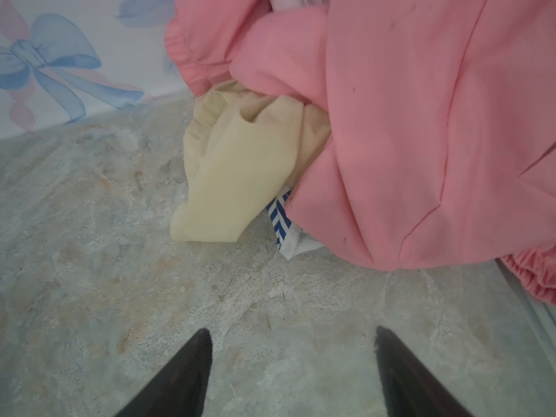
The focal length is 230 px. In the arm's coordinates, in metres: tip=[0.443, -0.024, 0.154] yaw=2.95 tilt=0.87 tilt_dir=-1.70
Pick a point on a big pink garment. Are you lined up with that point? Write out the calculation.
Big pink garment: at (448, 125)
Where the gripper would land if lowered vertically: (305, 324)
Gap right in the image ≈ 0.091 m
Gap up in the image ≈ 0.104 m
Image right, in the arm's axes = (cos(yaw), sin(yaw)) = (cos(2.95), sin(2.95)) = (-0.982, 0.190)
Image up, in the arm's axes = (-sin(yaw), cos(yaw)) = (-0.190, -0.982)
Move = gap right × image right + gap up × image up = 0.091 × (-0.982, 0.190) + 0.104 × (-0.190, -0.982) = (-0.109, -0.085) m
New position = tip + move = (0.443, -0.024) + (-0.109, -0.085) = (0.334, -0.109) m
Length of the move = √((-0.109)² + (-0.085)²) = 0.138 m
Lined up (within 0.02 m)? 0.138 ≥ 0.02, so no
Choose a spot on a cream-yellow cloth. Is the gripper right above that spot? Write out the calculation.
Cream-yellow cloth: at (237, 169)
Where the gripper would land if lowered vertically: (305, 324)
Gap right in the image ≈ -0.046 m
Gap up in the image ≈ 0.106 m
Image right, in the arm's axes = (cos(yaw), sin(yaw)) = (cos(2.95), sin(2.95)) = (-0.982, 0.190)
Image up, in the arm's axes = (-sin(yaw), cos(yaw)) = (-0.190, -0.982)
Move = gap right × image right + gap up × image up = -0.046 × (-0.982, 0.190) + 0.106 × (-0.190, -0.982) = (0.025, -0.113) m
New position = tip + move = (0.443, -0.024) + (0.025, -0.113) = (0.468, -0.137) m
Length of the move = √(0.025² + (-0.113)²) = 0.116 m
Lined up (within 0.02 m)? 0.116 ≥ 0.02, so no
